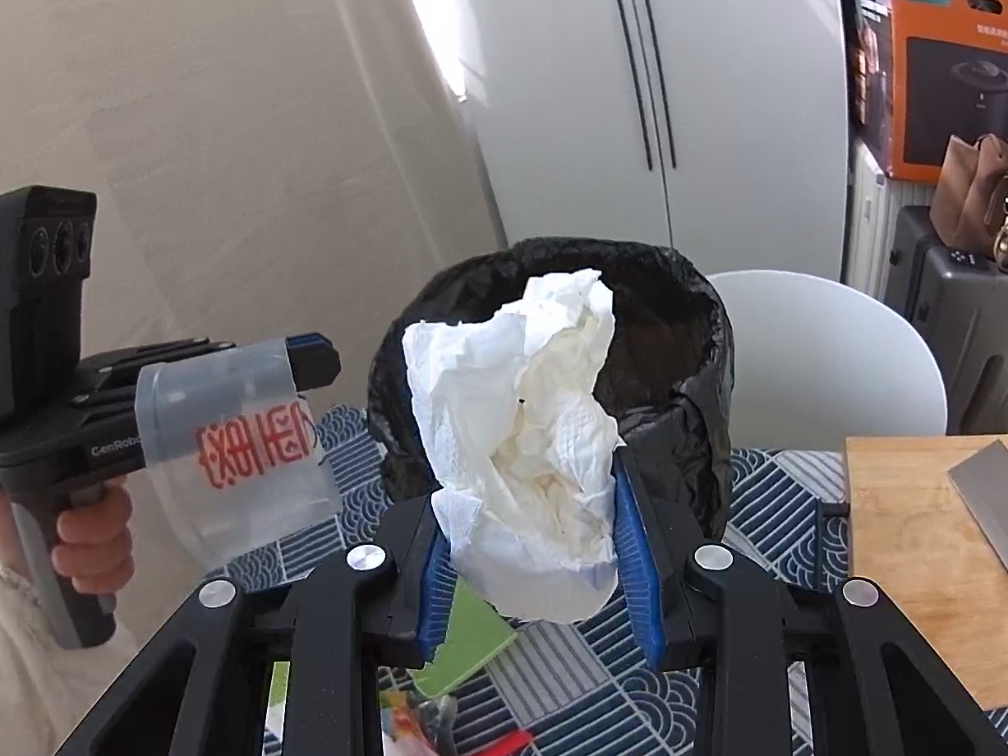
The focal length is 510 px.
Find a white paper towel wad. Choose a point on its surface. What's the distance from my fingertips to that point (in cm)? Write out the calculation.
Where the fingertips would meet: at (534, 475), depth: about 12.9 cm
White paper towel wad: at (516, 434), depth: about 9.9 cm
Ahead = object depth - fingertip depth = 9.9 - 12.9 = -3.0 cm
Right of the fingertips: about -0.4 cm
Down from the fingertips: about -1.7 cm
Total distance = sqrt(ahead^2 + right^2 + down^2) = sqrt((-3.0)^2 + (-0.4)^2 + (-1.7)^2) = 3.5 cm
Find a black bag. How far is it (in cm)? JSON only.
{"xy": [689, 415], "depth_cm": 23.0}
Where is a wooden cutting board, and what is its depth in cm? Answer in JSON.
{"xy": [918, 541], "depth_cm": 28.0}
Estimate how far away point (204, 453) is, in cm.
12.7
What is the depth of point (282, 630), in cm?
6.3
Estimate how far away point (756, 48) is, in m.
0.956
